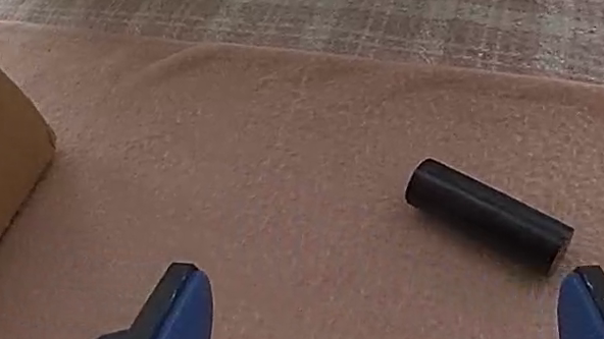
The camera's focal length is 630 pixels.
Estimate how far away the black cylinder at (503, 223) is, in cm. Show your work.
True span: about 5.2 cm
Edges: (410, 177), (561, 252)
Span in pixels = sqrt((561 - 410)^2 + (252 - 177)^2) = 169 px
Distance = focal length * true span / span in pixels = 630 * 5.2 / 169 = 19.4 cm
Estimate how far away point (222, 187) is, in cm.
22.3
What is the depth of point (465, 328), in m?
0.178
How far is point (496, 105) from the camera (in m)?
0.223
